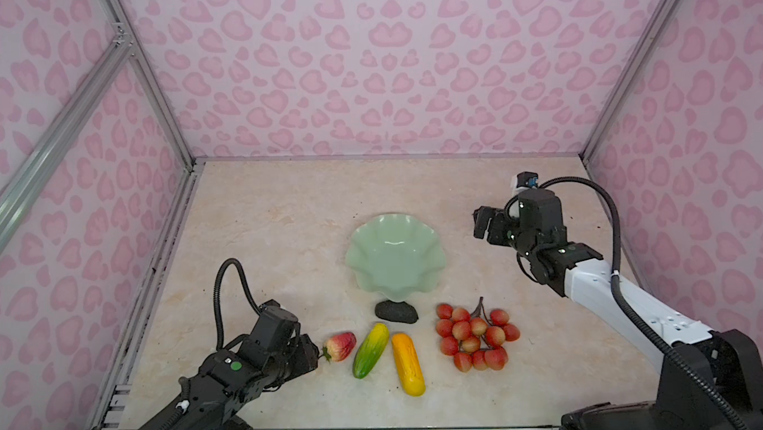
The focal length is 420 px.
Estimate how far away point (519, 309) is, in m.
0.93
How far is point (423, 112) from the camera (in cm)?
115.4
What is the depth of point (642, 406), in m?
0.54
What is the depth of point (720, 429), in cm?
42.4
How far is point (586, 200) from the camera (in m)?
1.15
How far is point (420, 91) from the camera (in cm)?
110.5
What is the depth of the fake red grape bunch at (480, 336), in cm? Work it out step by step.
Physical size ≈ 17.0 cm
Edges: (440, 339), (521, 333)
Size in pixels = sqrt((521 - 440)^2 + (339 - 333)^2) = 81 px
Distance = focal length * physical size / size in pixels = 420 * 17.0 / 81 = 88.1 cm
